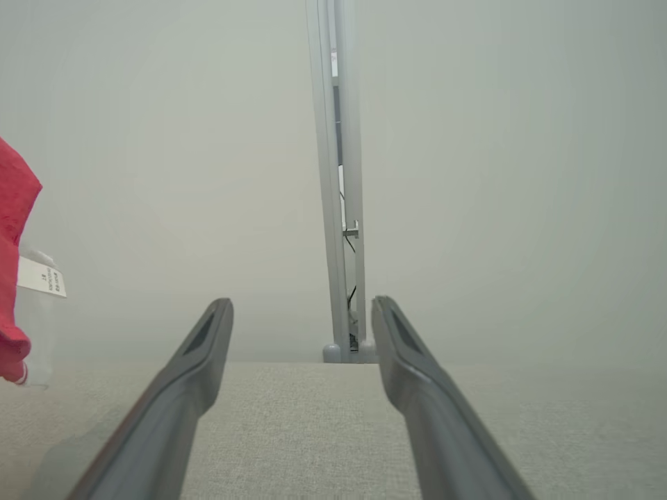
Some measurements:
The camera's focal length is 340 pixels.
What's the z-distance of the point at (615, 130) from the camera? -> The depth is 59.7 centimeters.
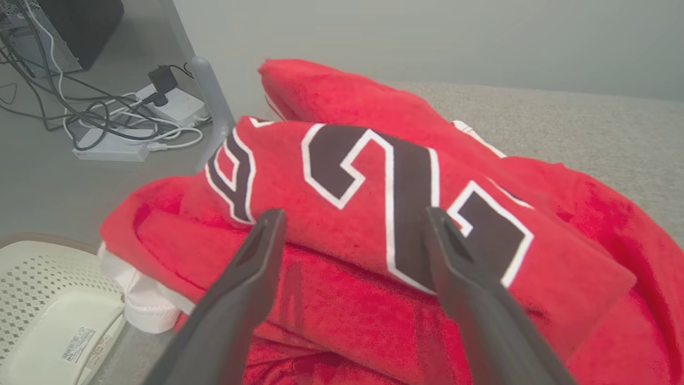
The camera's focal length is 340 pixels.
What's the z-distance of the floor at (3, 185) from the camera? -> The depth is 90.4 centimeters.
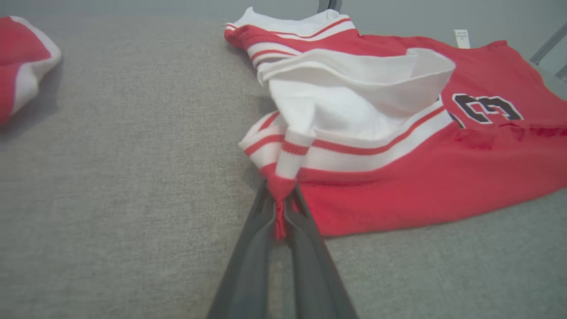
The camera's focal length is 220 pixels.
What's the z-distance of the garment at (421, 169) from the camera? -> The depth is 13.6 centimeters.
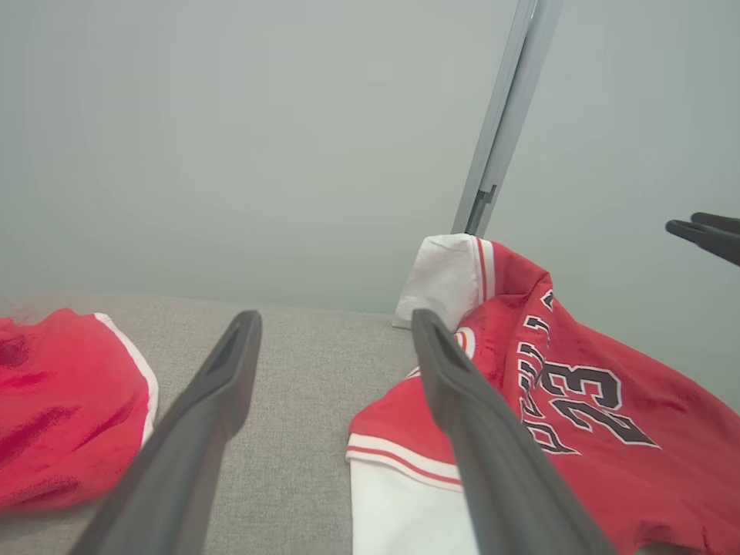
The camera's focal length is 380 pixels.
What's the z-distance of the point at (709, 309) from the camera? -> The depth is 92.8 centimeters.
